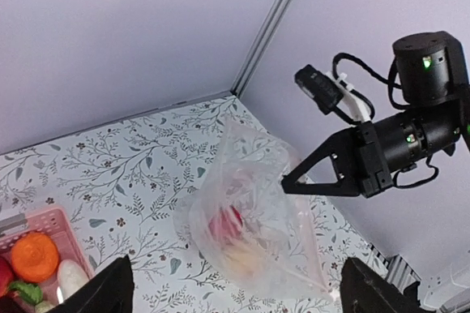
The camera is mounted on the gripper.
Would taping a card over the left half of the image leave the green leaf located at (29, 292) mostly uncovered? Answer: no
Suppose the lens faces south horizontally: is the orange ball more to the east or west of the image centre? Answer: east
